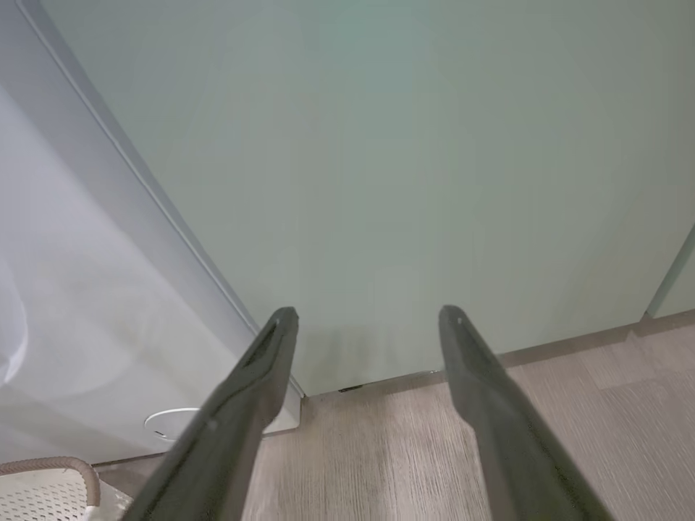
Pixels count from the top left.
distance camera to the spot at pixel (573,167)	260 mm
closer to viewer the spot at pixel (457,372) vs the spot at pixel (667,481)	the spot at pixel (457,372)
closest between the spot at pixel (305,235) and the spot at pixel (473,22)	the spot at pixel (473,22)
